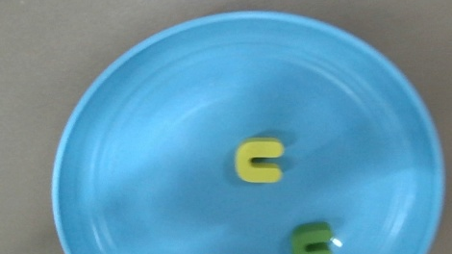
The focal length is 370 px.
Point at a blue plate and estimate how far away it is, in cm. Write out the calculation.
Pixel: (160, 157)
Endpoints: (54, 167), (442, 167)
Span in the image = 442 - 54 = 388 px
Physical span ~ 18.9 cm
Distance from the camera = focal length * physical span / span in the image = 370 * 18.9 / 388 = 18.0 cm
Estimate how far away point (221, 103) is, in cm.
18.8
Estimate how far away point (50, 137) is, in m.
0.192
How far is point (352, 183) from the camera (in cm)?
20.5
